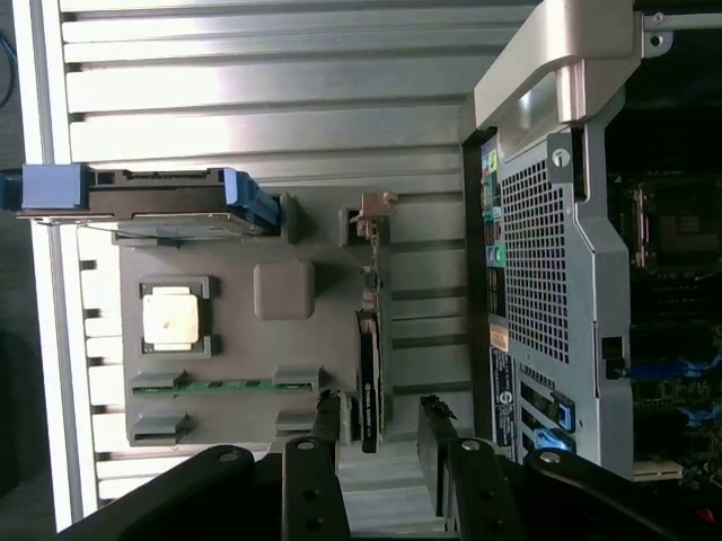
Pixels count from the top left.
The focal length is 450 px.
camera to the spot at (79, 424) distance pls
Measure in centimeters. Leave out the unit.
36.7
How far does the camera sit from the spot at (80, 455)? Measure in centimeters. Leave out the unit.
36.9
Tell me the distance from the viewpoint to the spot at (148, 351). Measure in centimeters. Leave out the unit.
34.6
Check: the spot at (143, 327) nearer than 69 centimetres to camera?
Yep
